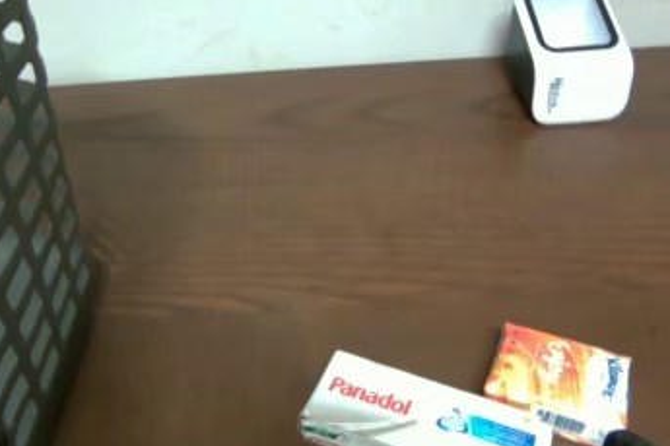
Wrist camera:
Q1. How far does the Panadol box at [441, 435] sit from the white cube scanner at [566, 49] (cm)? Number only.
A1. 37.3

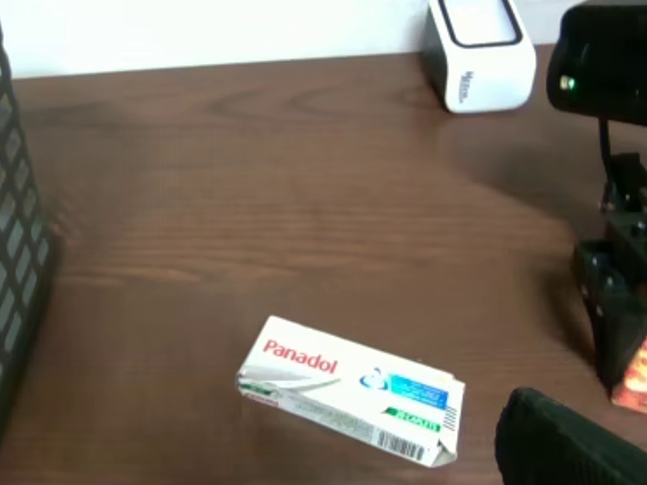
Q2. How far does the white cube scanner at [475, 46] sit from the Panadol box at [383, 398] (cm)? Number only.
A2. 37.4

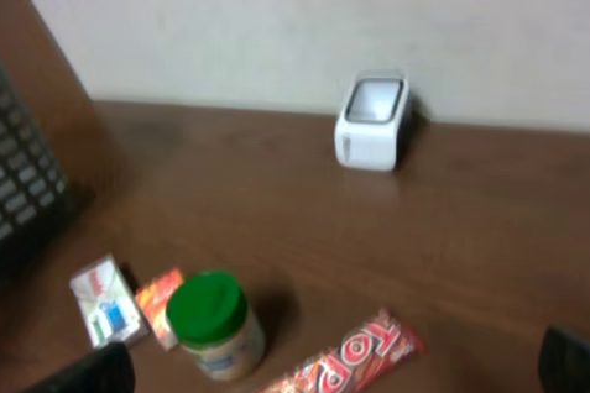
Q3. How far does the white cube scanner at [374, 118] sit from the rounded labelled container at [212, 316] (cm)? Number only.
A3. 32.6

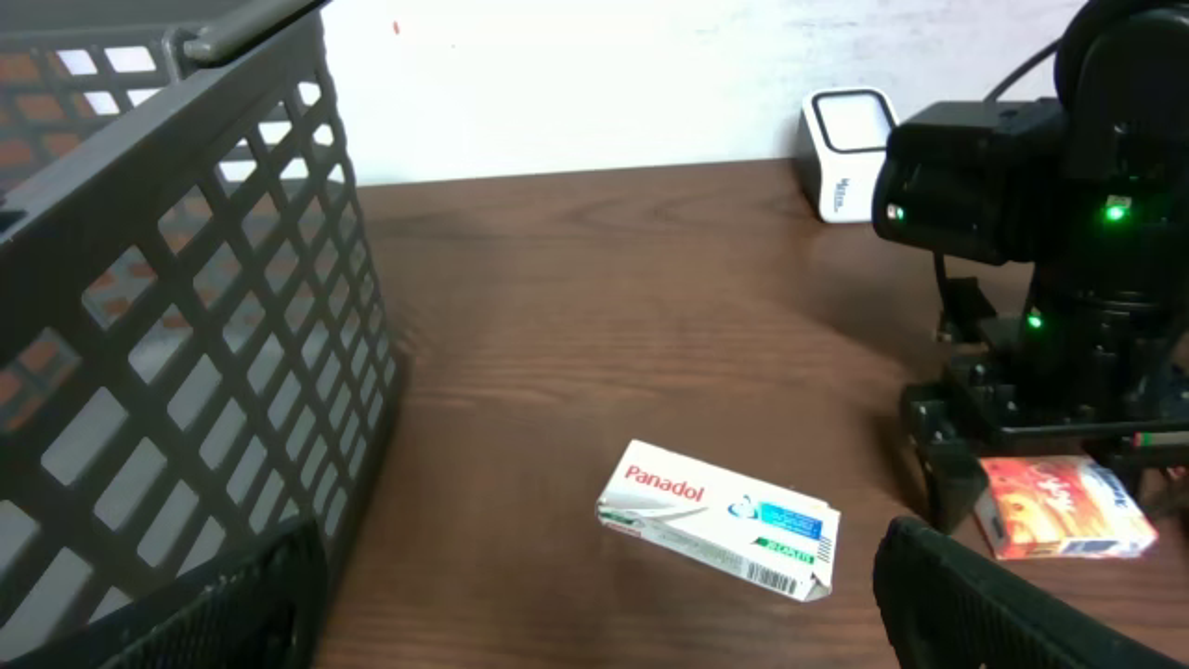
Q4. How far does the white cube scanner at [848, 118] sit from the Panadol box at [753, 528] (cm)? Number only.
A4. 41.4

